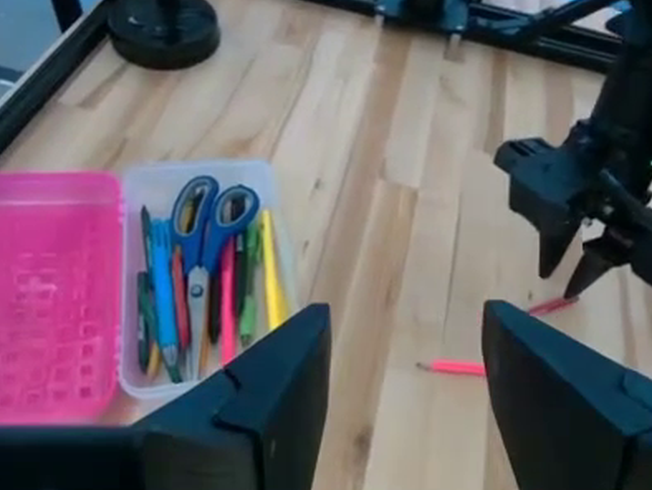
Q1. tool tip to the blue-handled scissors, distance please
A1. Roughly 0.384 m

